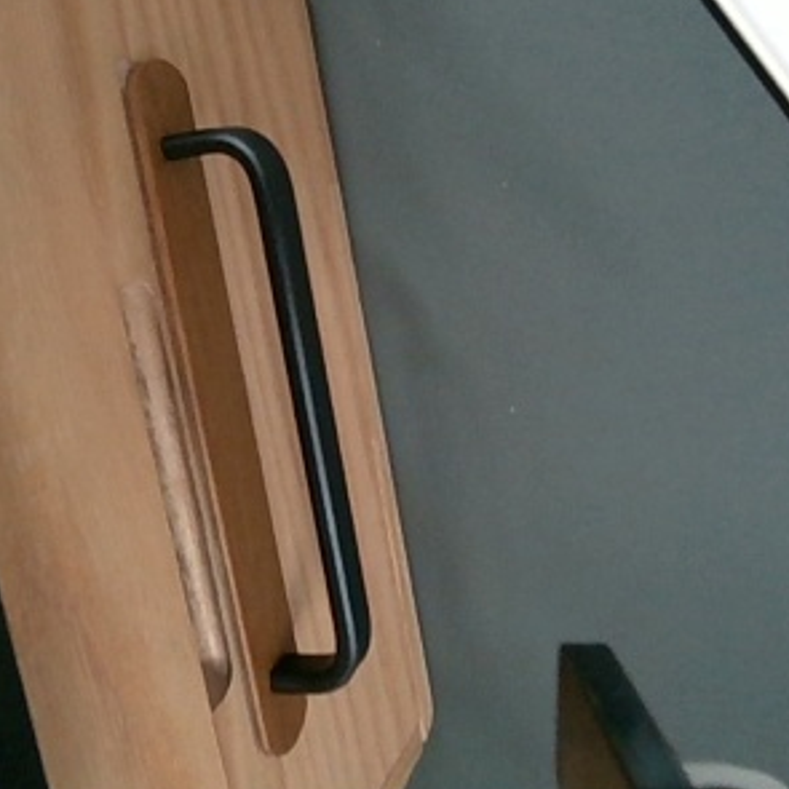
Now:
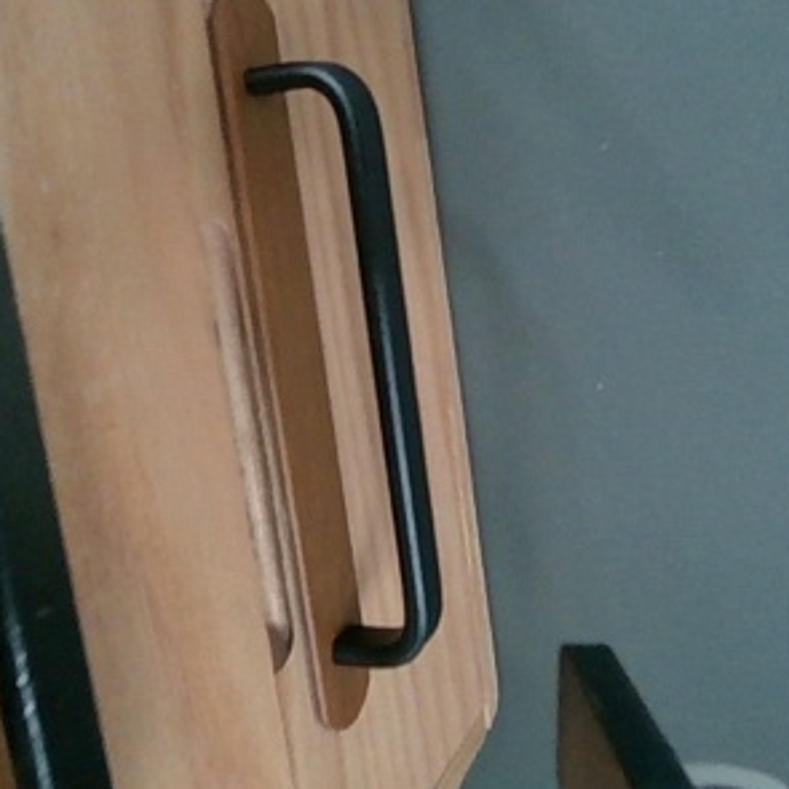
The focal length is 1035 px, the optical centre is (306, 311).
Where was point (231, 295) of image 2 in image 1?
[154, 351]
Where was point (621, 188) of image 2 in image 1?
[522, 223]
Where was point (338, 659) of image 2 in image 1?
[275, 687]
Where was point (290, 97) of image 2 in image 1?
[205, 160]
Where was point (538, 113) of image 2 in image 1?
[442, 156]
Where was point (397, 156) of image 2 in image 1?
[310, 202]
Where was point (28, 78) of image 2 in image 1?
out of view
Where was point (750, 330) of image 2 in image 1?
[647, 352]
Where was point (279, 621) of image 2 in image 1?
[217, 656]
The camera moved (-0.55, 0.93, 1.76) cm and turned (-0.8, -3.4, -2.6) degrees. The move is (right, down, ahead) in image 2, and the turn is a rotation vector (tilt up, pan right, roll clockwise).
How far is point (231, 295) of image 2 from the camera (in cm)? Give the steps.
Match in image 1: (154, 351)
Lens distortion: small
Without the rotation = (154, 351) rotated by (0.8, 3.4, 2.6) degrees = (215, 331)
Shift in y = 331 - 295 = 36 px
Pixels from centre = 331 - 311 = 20 px
Depth = (focal length * move down - pixels from centre * move ahead) / shift = (1035 * 0.93 - 20 * 1.76) / 36 = (962.55 - 35.2) / 36 = 927.35 / 36 = 25.8 cm
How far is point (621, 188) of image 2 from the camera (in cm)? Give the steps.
Match in image 1: (522, 223)
Lens distortion: small
Without the rotation = (522, 223) rotated by (0.8, 3.4, 2.6) degrees = (591, 219)
Shift in y = 219 - 188 = 31 px
Pixels from centre = 219 - 311 = -92 px
Depth = (focal length * move down - pixels from centre * move ahead) / shift = (1035 * 0.93 - (-92) * 1.76) / 31 = (962.55 - (-161.92)) / 31 = 1124.47 / 31 = 36.3 cm
